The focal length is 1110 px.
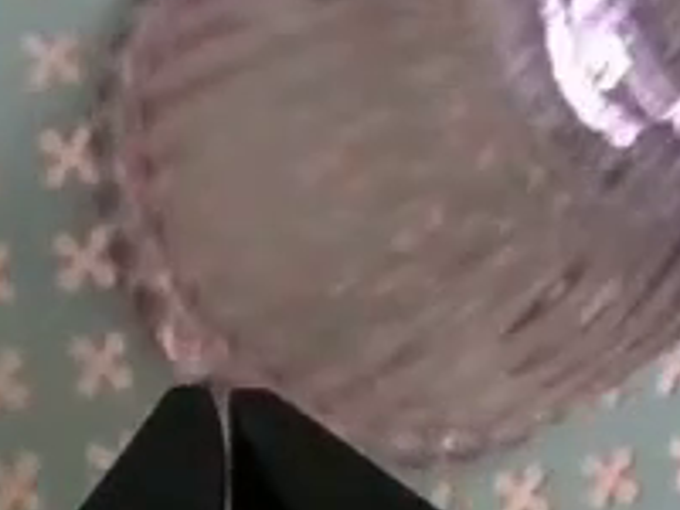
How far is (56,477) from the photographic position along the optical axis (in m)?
0.130

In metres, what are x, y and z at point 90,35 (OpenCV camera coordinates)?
(-0.031, -0.027, 0.135)

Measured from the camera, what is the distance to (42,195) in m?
0.131

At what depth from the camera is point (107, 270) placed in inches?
5.17

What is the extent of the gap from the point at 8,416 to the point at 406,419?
0.154 ft

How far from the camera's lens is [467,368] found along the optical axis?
0.133 metres

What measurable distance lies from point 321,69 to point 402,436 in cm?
4.5

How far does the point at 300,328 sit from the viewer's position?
0.132 meters

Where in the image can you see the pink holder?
(487, 164)

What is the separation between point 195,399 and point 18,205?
4.2 centimetres

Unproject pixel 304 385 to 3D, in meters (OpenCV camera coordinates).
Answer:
(-0.005, 0.015, 0.131)

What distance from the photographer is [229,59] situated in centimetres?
13.6

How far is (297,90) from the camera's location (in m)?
0.135

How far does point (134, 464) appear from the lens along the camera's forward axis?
0.281ft
